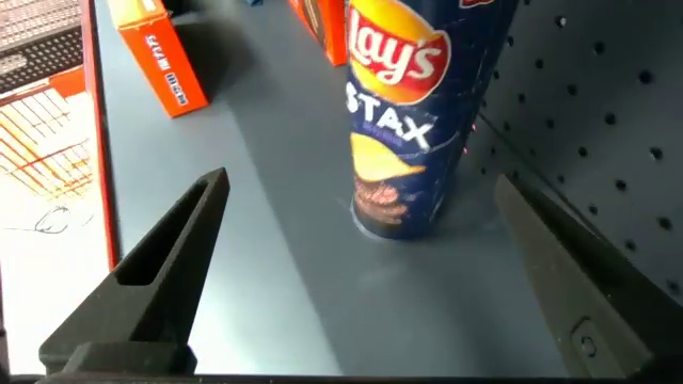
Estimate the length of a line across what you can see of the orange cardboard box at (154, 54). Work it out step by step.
Actual span ≈ 4.0 cm
Endpoints: (138, 63), (180, 42)
Span in pixels = √((180 − 138)² + (63 − 42)²) = 47 px
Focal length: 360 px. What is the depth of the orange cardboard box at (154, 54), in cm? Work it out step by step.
Depth = focal length × actual span ÷ span in pixels = 360 × 4.0 ÷ 47 = 30.6 cm
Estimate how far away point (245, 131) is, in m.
0.358
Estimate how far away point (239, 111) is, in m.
0.375
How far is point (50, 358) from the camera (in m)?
0.063
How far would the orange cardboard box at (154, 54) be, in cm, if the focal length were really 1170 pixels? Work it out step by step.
Depth = focal length × actual span ÷ span in pixels = 1170 × 4.0 ÷ 47 = 99.6 cm
